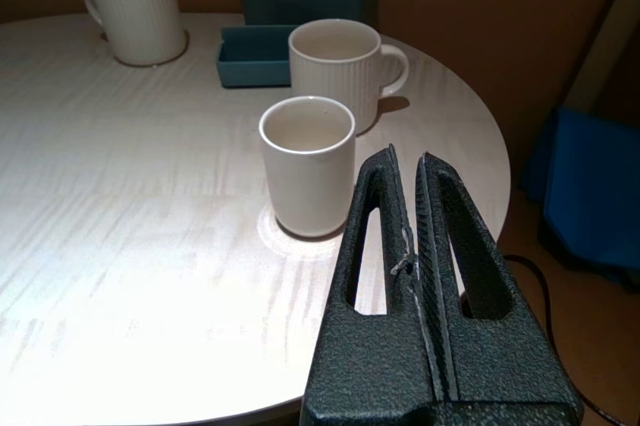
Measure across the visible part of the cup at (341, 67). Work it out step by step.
Actual size: about 12.0 cm
Opposite edges: (289, 36), (389, 95)
Apparent size = sqrt((389 - 289)^2 + (95 - 36)^2) = 116 px
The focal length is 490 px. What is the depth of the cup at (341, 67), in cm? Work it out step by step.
Depth = focal length * actual size / apparent size = 490 * 12.0 / 116 = 50.7 cm
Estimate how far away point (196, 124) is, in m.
0.528
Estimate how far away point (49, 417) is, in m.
0.297
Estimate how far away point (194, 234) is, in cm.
41.2
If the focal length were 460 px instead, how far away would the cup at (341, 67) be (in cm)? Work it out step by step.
Depth = focal length * actual size / apparent size = 460 * 12.0 / 116 = 47.6 cm
